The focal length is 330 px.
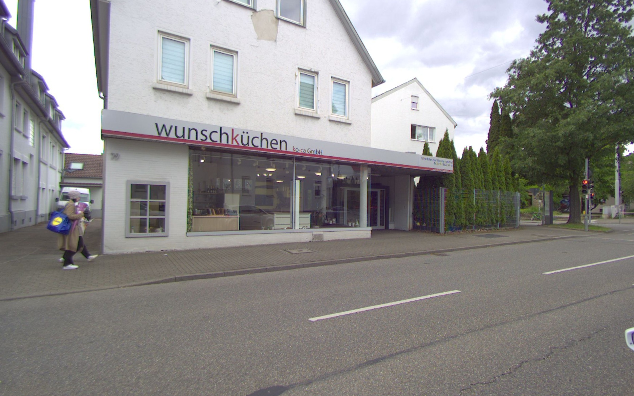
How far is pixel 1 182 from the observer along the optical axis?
13853 mm

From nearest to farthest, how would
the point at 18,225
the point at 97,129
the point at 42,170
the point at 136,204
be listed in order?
the point at 97,129, the point at 136,204, the point at 18,225, the point at 42,170

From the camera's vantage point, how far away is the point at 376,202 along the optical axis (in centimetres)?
1800

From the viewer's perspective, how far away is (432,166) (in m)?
15.0

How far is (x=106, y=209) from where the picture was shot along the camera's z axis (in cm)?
876

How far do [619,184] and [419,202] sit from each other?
38069mm

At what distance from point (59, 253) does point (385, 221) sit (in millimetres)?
14386

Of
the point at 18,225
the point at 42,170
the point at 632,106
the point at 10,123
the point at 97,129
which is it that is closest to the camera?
the point at 97,129

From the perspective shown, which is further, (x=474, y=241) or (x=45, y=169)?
(x=45, y=169)

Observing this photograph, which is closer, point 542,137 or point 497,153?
point 542,137

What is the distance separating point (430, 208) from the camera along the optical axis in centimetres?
1654

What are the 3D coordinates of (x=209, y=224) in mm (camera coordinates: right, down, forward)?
(-3452, 815, 10730)

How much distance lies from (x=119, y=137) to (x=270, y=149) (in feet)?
13.7

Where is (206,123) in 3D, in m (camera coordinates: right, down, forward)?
(-3.18, -2.07, 9.62)

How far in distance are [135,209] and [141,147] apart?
1.74 meters

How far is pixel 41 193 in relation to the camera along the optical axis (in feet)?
75.7

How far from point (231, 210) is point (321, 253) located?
3.66 metres

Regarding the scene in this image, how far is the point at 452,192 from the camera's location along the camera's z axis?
16427 millimetres

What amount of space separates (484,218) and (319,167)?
9400mm

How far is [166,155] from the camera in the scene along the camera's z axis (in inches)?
376

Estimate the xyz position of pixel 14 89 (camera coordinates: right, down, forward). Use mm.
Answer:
(-13895, -4792, 15375)

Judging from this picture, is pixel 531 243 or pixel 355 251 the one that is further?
pixel 531 243

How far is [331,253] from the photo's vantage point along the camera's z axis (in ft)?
30.6
